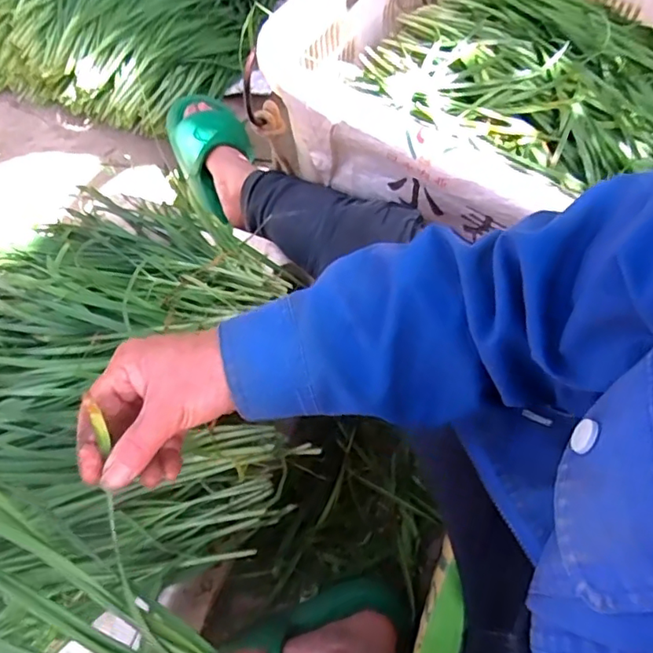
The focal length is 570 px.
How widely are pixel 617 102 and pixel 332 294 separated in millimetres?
561

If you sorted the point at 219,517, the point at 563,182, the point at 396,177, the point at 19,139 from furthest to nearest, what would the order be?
1. the point at 19,139
2. the point at 563,182
3. the point at 396,177
4. the point at 219,517

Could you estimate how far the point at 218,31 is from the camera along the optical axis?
1008 mm

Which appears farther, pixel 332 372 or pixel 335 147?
pixel 335 147

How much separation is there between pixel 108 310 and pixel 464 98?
0.469 m

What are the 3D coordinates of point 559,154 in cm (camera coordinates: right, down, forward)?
(27.5, -20.3, 66.7)

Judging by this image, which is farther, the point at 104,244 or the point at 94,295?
the point at 104,244

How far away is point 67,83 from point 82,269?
0.491 metres

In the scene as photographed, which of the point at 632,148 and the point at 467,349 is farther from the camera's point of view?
the point at 632,148

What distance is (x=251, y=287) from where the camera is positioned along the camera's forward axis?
597 mm

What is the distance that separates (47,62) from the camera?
90.2 centimetres

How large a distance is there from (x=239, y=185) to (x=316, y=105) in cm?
28.1

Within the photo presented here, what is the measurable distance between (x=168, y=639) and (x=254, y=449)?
7.03 inches

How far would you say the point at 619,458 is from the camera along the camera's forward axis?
0.218m

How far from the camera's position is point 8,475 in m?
0.487

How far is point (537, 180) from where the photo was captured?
2.096 feet

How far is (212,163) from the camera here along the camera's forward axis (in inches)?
33.13

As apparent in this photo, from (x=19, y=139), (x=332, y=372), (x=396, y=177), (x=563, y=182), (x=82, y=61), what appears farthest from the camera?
(x=19, y=139)

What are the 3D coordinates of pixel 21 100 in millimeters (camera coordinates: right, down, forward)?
(-560, -415, 1026)

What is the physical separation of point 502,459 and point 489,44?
1.732 ft

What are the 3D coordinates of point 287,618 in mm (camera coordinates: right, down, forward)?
(-47, 354, 700)

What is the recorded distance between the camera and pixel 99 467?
0.349 m

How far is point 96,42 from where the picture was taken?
0.923 metres
